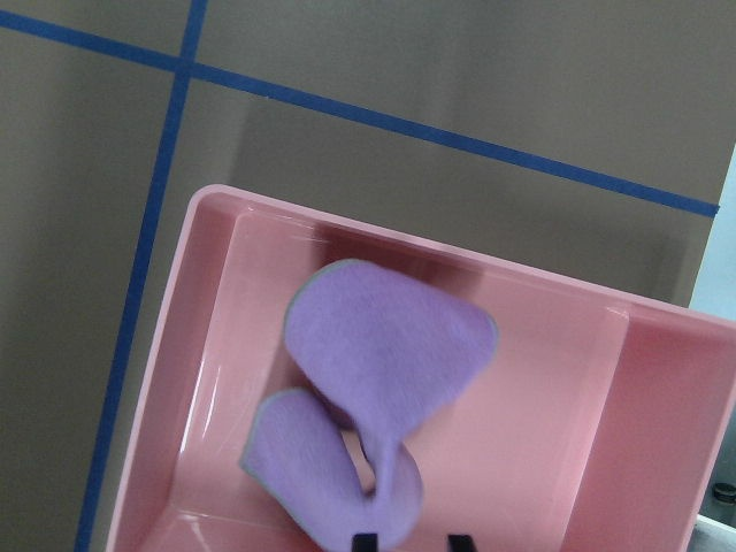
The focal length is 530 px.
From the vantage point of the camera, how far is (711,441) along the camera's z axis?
31.0cm

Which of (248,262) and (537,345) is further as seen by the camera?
(537,345)

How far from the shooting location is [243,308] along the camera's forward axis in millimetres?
370

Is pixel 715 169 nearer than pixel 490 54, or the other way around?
pixel 490 54

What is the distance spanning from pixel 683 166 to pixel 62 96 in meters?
0.44

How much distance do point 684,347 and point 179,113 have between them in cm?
36.8

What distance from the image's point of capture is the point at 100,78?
34.9 centimetres

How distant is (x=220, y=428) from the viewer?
378 mm

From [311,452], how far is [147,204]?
0.20 metres

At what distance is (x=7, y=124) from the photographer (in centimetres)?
34.6

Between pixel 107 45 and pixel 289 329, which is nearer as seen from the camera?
pixel 289 329

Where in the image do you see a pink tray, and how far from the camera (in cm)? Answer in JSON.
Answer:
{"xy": [656, 391], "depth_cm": 36.1}

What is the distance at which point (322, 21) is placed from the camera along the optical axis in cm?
35.9

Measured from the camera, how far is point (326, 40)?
361 millimetres

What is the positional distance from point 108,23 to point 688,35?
1.331 ft

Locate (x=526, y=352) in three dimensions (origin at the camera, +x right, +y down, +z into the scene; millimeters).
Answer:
(116, 58, 395)

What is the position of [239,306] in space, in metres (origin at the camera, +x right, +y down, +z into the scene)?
(-0.090, 0.022, 0.370)

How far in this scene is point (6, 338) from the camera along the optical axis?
0.36 meters
